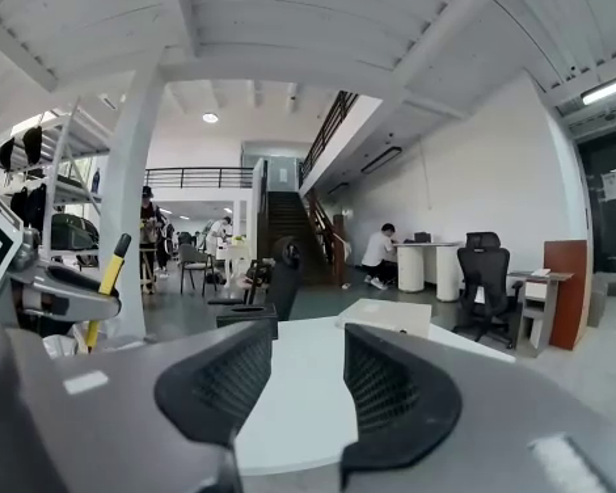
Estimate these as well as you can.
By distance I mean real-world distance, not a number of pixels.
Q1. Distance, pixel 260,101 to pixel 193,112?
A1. It comes to 2.46 meters.

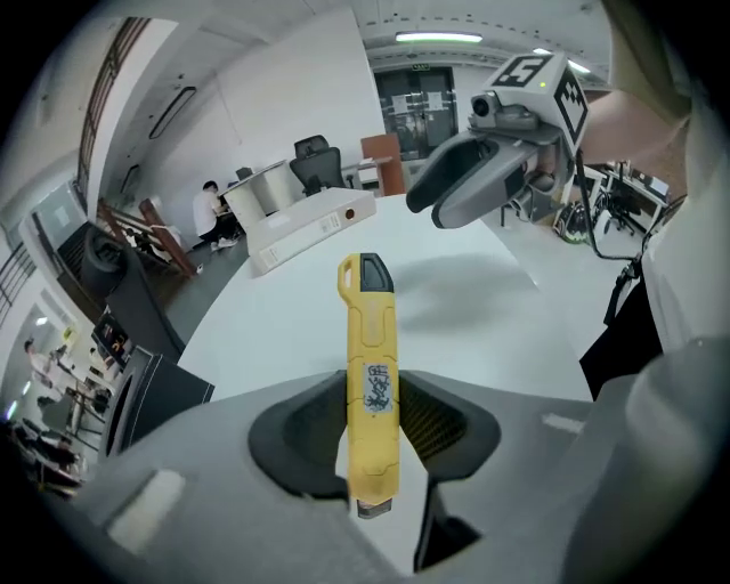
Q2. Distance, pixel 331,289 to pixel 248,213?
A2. It comes to 2.66 meters.

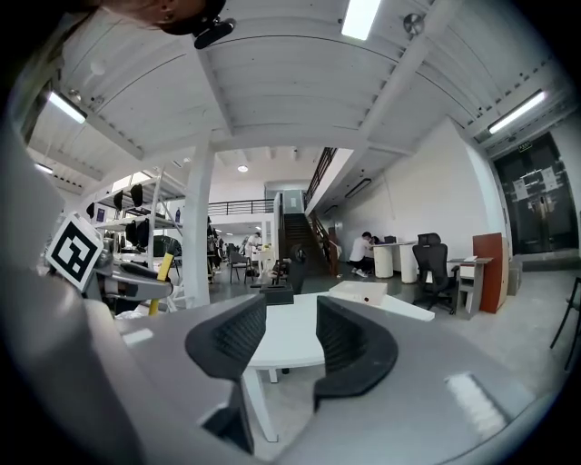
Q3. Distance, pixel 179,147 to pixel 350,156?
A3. It comes to 2.85 meters.

